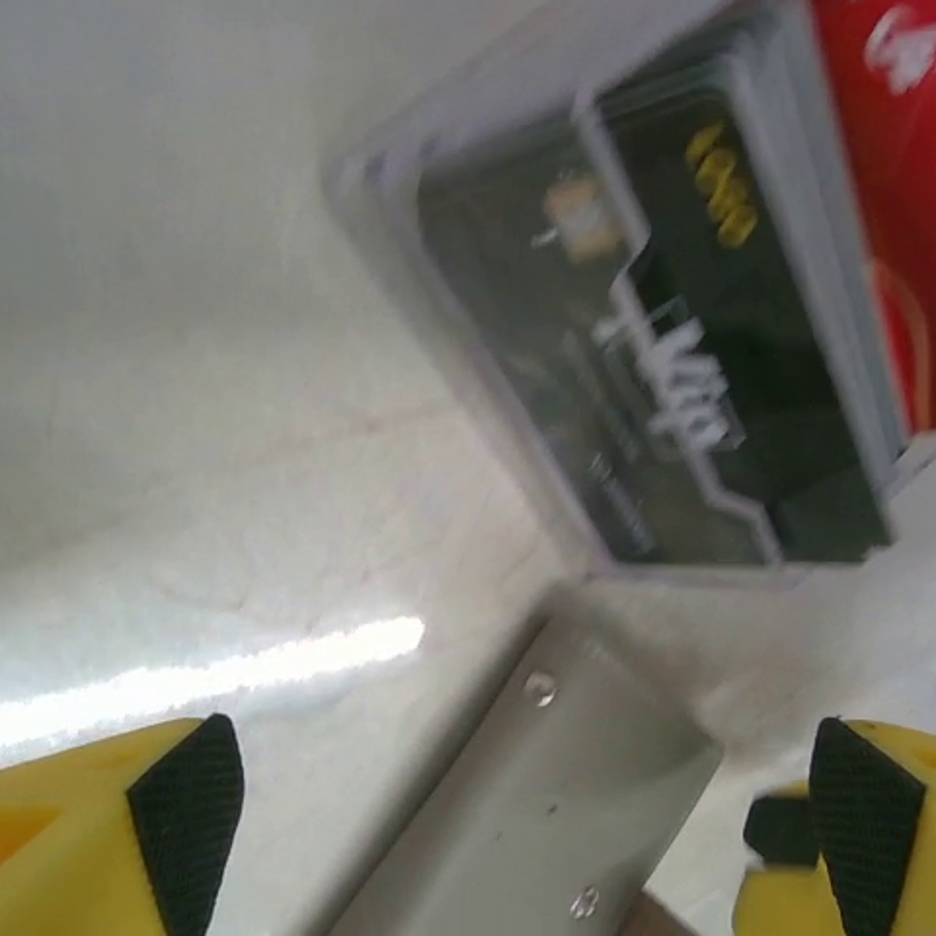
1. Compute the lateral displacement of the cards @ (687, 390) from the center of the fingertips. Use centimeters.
Right 2.7 centimeters
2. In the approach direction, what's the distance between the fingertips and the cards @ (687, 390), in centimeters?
Approximately 5.2 centimeters
